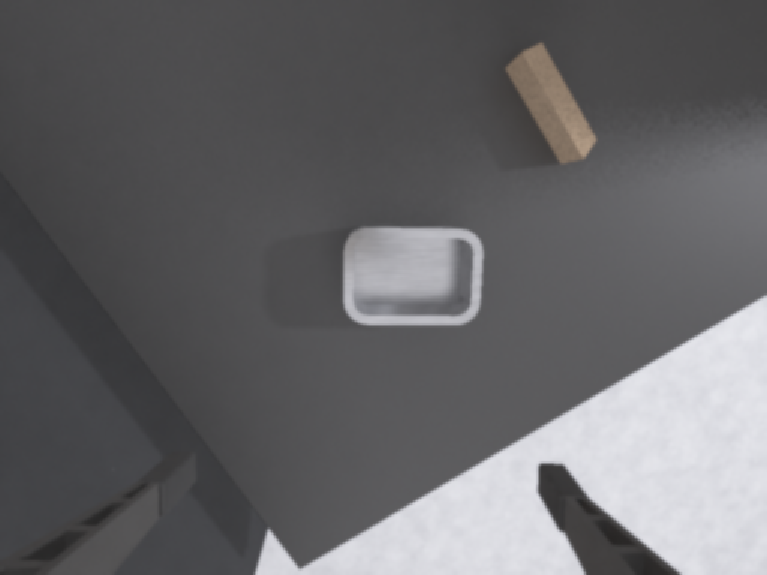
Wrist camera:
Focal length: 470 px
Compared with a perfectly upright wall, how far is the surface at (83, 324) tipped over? 0°
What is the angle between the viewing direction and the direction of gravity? 10°
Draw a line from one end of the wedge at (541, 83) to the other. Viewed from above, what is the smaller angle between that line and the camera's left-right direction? 56°
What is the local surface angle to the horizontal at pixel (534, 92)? 89°
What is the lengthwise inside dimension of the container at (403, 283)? 97 mm
